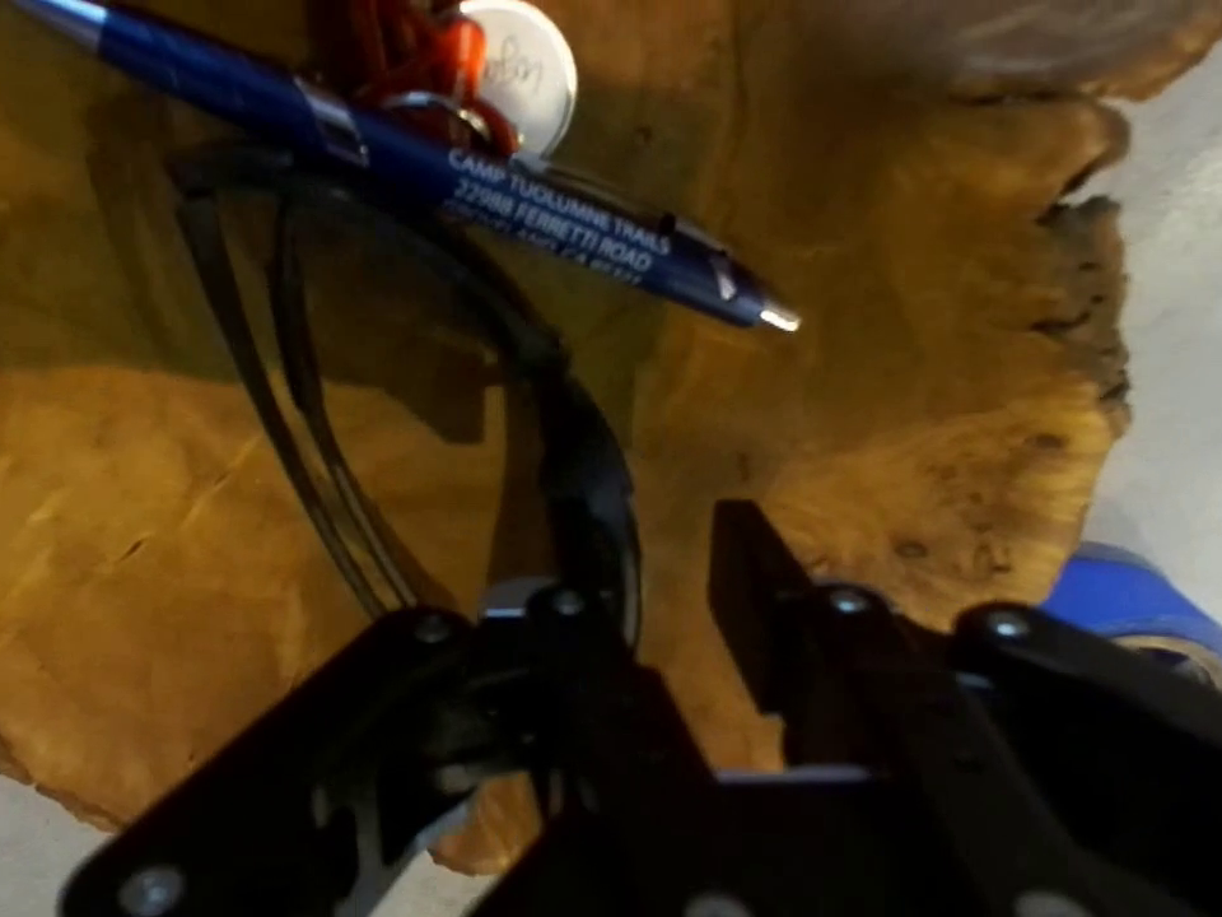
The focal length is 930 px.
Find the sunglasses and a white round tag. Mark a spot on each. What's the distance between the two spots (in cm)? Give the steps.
Sunglasses: at (584, 459), depth ≈ 17.0 cm
White round tag: at (527, 77), depth ≈ 16.4 cm
Difference in the image plane ≈ 6.8 cm
Depth difference = 17.0 - 16.4 = 0.6 cm
Distance = sqrt(difference in the image plane^2 + depth difference^2) = sqrt(6.8^2 + 0.6^2) = 6.8 cm
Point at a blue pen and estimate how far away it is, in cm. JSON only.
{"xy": [414, 159], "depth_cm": 15.4}
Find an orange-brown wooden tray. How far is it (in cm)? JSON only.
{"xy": [45, 535], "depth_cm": 18.7}
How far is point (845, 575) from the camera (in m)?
0.198
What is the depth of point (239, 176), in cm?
15.8
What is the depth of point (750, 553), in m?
0.147
